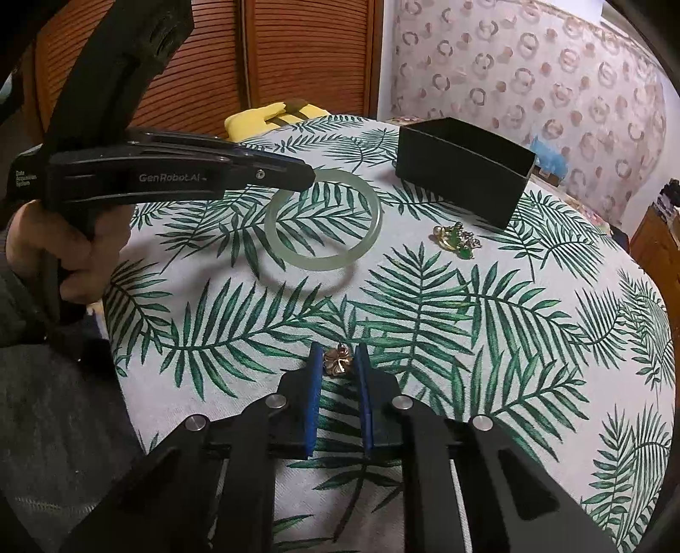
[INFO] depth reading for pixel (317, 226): 0.198 m
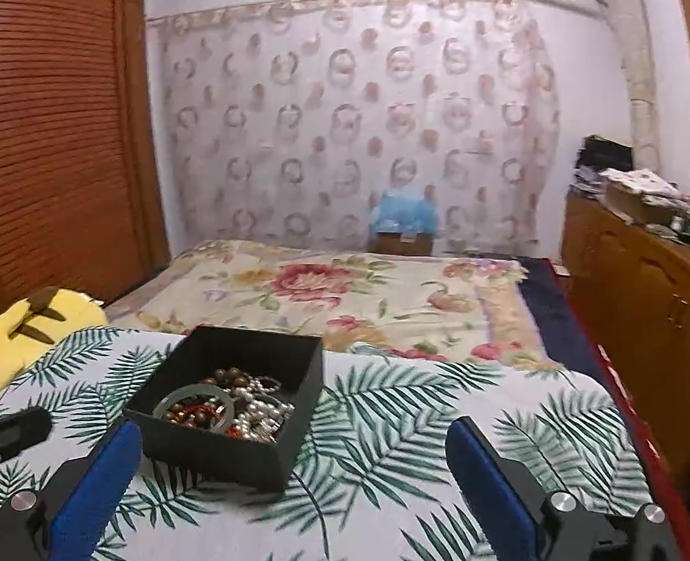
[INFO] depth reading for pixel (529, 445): 0.269 m
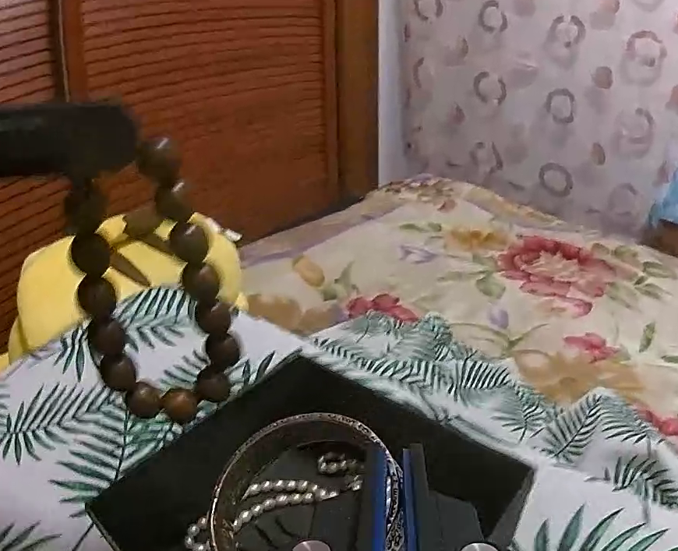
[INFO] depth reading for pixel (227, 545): 0.139 m
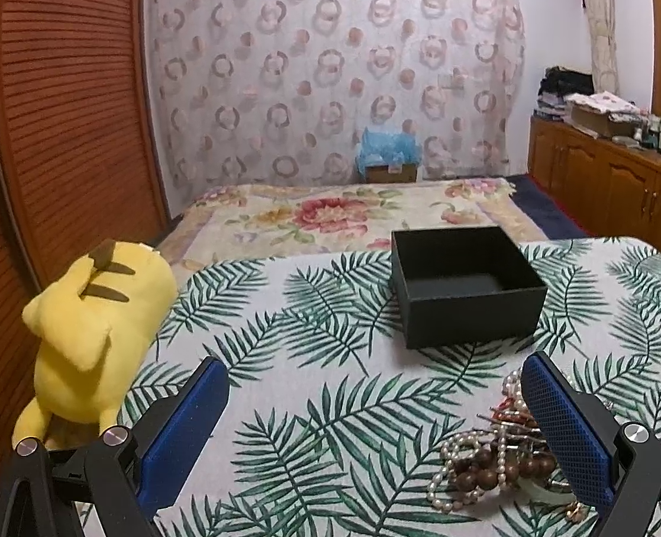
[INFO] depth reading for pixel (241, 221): 1.267 m
